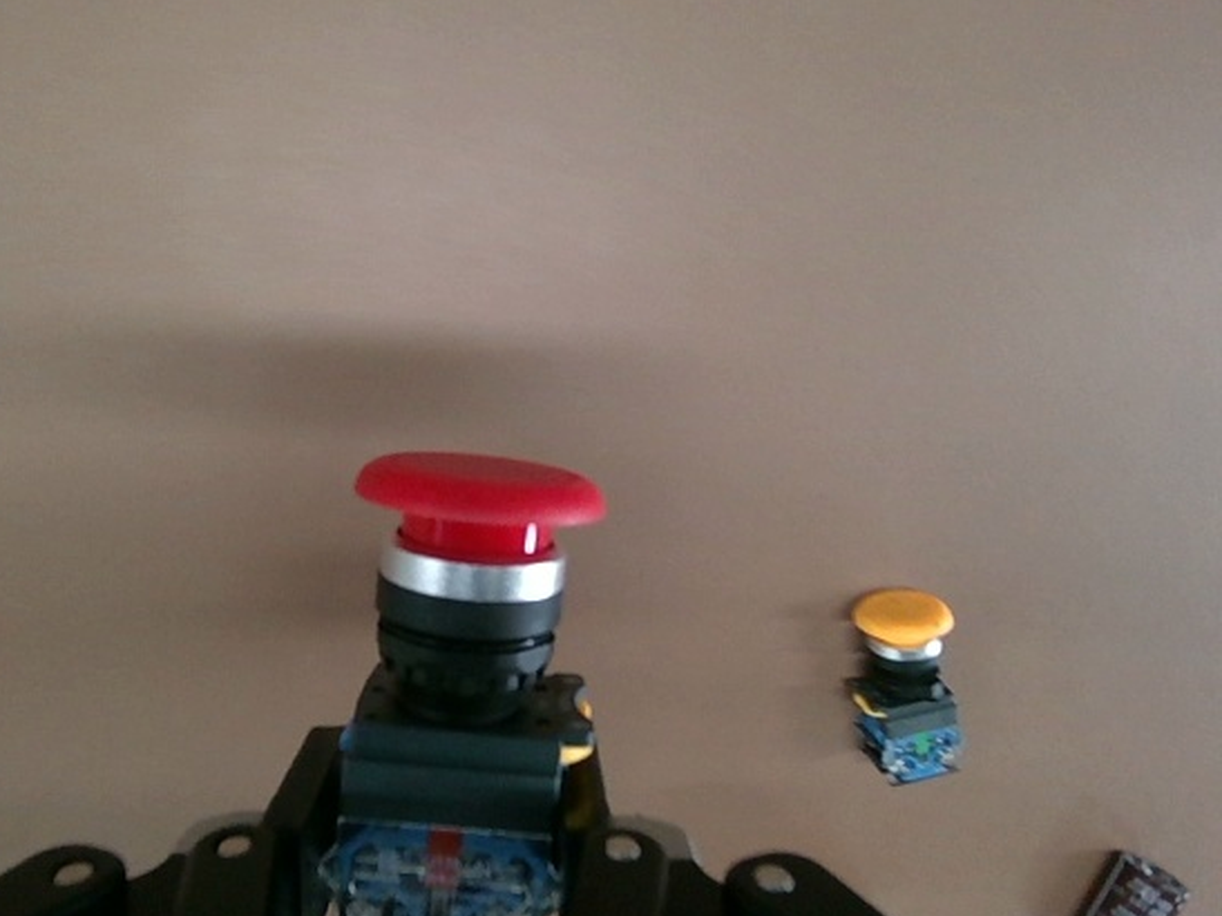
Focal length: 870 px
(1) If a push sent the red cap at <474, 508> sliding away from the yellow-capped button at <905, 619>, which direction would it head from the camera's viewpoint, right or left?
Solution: Left
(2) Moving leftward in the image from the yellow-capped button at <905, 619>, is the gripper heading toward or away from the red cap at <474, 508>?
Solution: Toward
